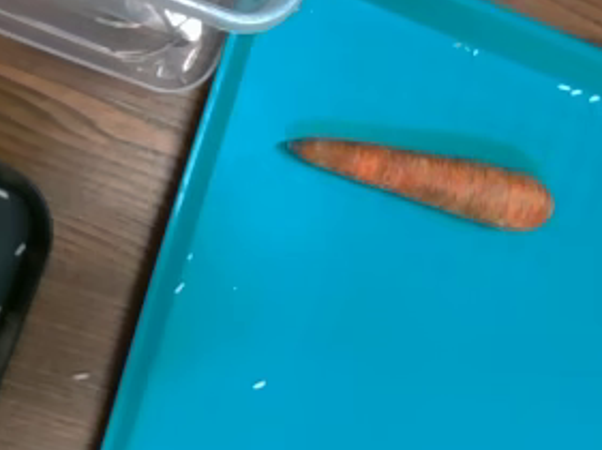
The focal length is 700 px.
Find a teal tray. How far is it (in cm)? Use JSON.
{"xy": [403, 365], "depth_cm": 33.8}
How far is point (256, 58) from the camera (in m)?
0.304
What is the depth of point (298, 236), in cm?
31.8
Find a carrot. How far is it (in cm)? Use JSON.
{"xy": [495, 196], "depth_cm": 30.9}
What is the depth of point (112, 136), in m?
0.298
